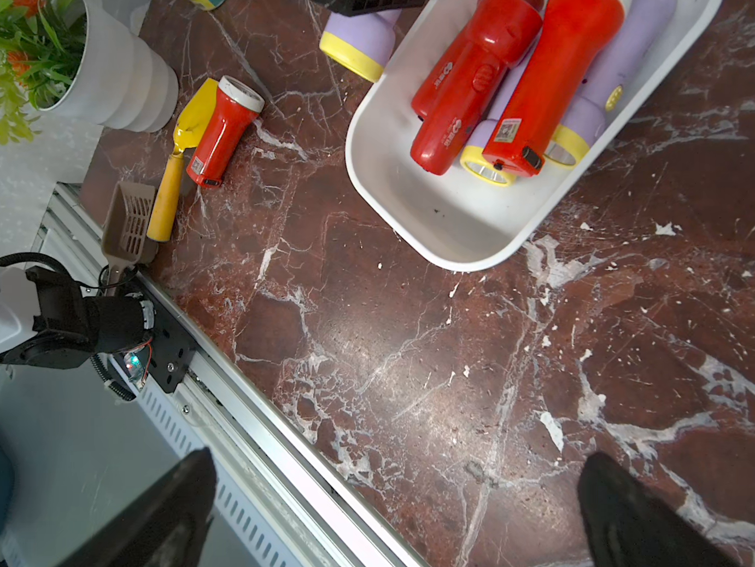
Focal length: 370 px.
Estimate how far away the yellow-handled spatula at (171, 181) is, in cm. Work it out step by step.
True size: about 20.0 cm
Opposite edges: (152, 239), (208, 78)
Size in the image = sqrt((208 - 152)^2 + (239 - 78)^2) = 170 px
Depth = focal length * true size / size in the image = 370 * 20.0 / 170 = 43.5 cm
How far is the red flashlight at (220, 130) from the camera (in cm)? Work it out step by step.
True size: about 11.8 cm
Opposite edges: (194, 181), (245, 86)
Size in the image = sqrt((245 - 194)^2 + (181 - 86)^2) = 108 px
Depth = focal length * true size / size in the image = 370 * 11.8 / 108 = 40.4 cm
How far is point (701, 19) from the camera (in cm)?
20.8
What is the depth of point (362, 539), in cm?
33.7
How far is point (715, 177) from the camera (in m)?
0.252
